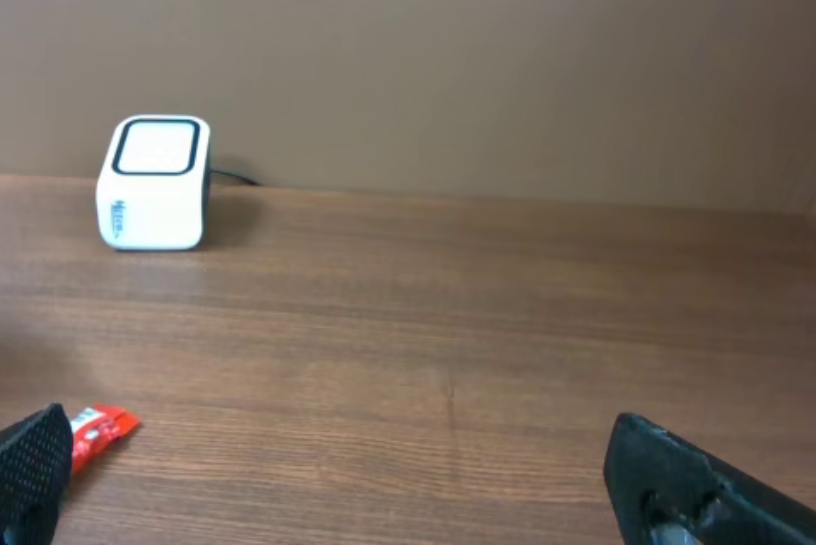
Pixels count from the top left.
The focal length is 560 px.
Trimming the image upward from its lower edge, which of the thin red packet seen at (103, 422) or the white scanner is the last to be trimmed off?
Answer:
the white scanner
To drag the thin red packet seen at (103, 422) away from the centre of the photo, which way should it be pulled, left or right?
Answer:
left
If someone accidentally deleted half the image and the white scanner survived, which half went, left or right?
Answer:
right
